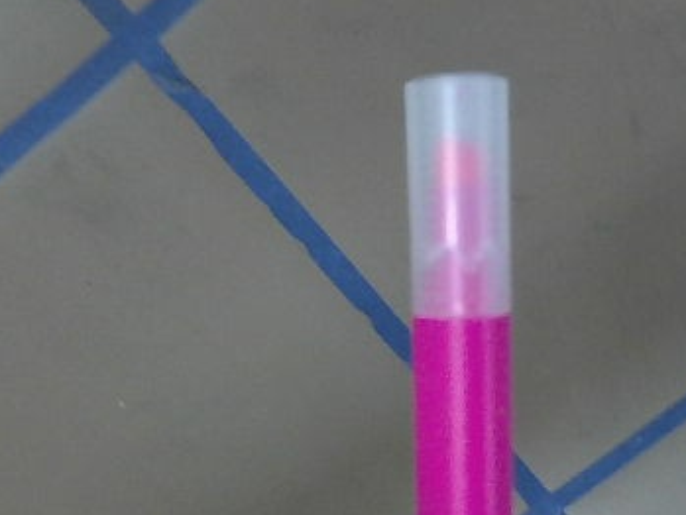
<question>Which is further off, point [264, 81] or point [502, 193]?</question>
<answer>point [264, 81]</answer>
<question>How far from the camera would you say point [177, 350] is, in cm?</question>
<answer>about 33.8 centimetres</answer>
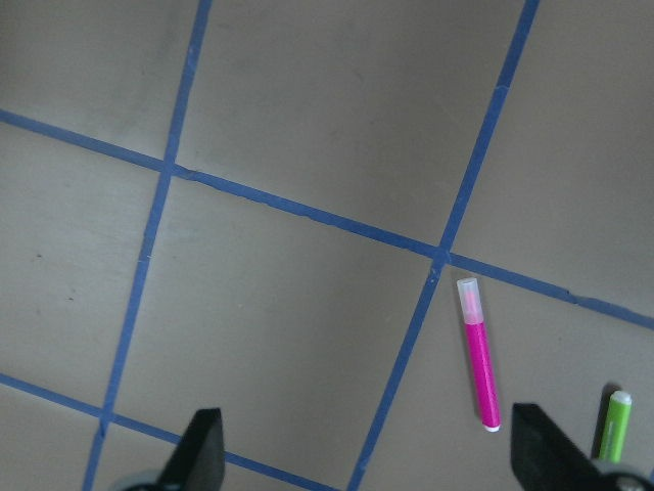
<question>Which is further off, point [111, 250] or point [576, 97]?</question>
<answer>point [111, 250]</answer>
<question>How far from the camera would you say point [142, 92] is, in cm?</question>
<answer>about 38.6 centimetres</answer>
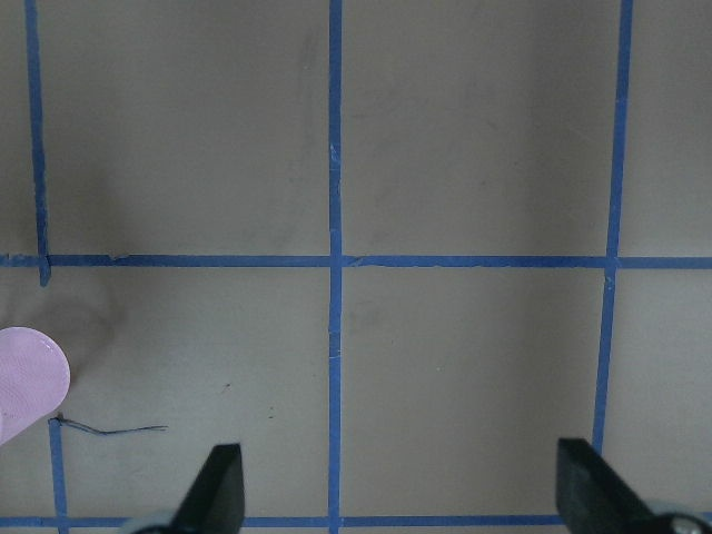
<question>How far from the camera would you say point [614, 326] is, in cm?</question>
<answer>about 45.4 centimetres</answer>
